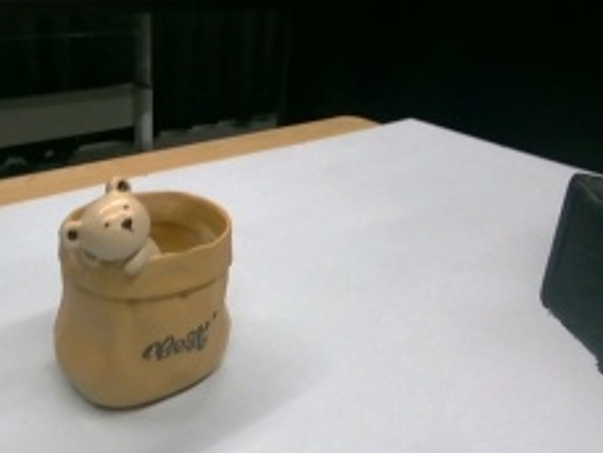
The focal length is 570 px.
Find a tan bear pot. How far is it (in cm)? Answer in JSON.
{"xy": [143, 322], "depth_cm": 24.3}
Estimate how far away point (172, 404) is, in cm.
26.7
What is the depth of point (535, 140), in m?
1.14
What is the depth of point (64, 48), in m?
2.06
